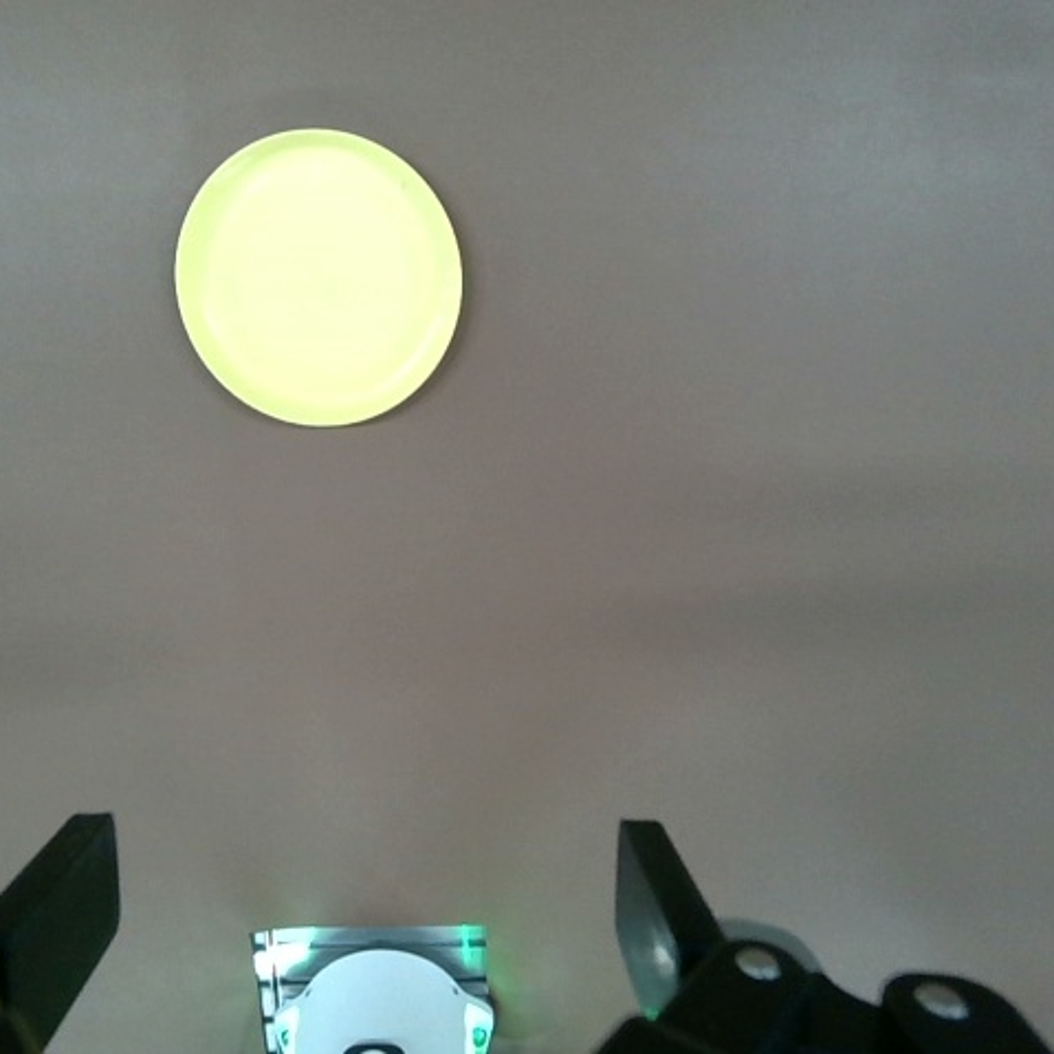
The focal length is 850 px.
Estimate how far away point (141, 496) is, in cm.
60.8
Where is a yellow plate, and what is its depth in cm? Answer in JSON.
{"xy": [317, 273], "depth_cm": 56.1}
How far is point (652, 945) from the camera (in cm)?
12.4
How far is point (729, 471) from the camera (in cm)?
59.7
